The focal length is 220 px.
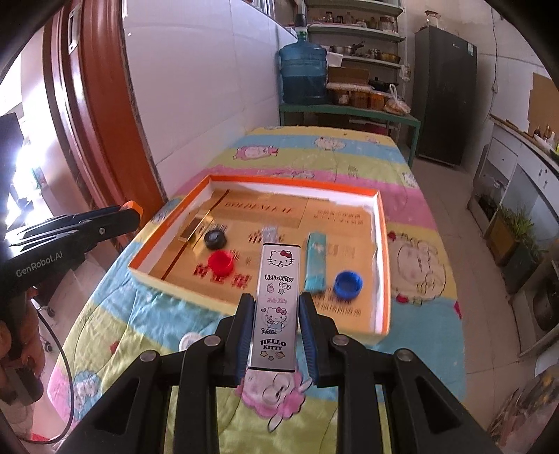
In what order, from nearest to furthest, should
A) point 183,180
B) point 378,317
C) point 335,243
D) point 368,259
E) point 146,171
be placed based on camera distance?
1. point 378,317
2. point 368,259
3. point 335,243
4. point 146,171
5. point 183,180

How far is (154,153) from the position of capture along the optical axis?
1.102 feet

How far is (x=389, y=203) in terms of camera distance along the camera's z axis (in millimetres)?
336

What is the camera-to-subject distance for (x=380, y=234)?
255 millimetres

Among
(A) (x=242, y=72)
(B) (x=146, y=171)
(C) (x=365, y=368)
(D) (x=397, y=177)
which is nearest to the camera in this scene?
(C) (x=365, y=368)

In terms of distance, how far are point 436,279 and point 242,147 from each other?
0.566m

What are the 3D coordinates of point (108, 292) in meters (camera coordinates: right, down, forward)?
(-0.250, 0.071, 0.238)

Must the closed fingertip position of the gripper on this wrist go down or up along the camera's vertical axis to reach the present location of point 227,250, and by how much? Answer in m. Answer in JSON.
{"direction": "up", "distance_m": 0.028}

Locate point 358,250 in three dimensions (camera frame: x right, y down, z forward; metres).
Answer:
(0.102, 0.009, 0.261)

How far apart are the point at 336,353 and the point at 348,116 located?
2.041 meters

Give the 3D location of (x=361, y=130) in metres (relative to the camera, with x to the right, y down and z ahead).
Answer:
(0.734, -1.003, 1.592)

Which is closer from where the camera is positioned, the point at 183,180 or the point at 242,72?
the point at 183,180

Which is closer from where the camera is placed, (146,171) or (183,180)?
(146,171)

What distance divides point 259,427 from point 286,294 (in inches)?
5.11

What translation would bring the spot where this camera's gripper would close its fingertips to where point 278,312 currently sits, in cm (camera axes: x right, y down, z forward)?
(-0.1, 0.2, -1.3)

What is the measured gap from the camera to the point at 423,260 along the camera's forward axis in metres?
0.243

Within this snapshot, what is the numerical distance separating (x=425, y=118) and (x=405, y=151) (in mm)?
449

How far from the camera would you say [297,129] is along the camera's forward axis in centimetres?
66.9

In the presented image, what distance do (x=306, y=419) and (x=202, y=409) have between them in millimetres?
145

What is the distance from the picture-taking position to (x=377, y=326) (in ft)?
0.611

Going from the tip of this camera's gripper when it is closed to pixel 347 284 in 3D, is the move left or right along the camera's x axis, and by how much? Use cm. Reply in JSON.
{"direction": "right", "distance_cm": 7.5}

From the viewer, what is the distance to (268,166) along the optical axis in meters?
0.453

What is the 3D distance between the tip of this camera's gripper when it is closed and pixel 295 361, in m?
0.039

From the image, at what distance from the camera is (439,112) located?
51.62 inches

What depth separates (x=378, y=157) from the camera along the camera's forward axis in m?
0.476

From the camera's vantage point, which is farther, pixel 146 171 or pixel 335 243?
pixel 146 171

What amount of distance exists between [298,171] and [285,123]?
3.007 feet
